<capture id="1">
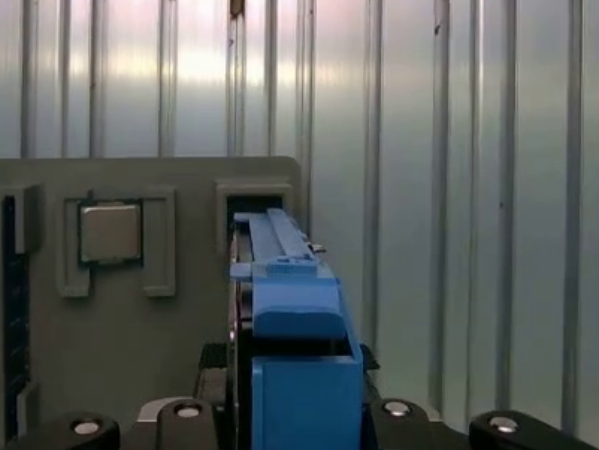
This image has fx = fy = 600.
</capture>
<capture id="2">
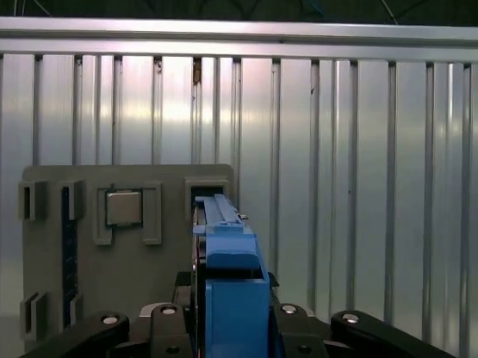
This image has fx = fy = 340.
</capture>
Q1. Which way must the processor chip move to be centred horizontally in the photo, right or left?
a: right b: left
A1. a

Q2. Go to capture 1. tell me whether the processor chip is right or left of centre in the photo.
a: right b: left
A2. b

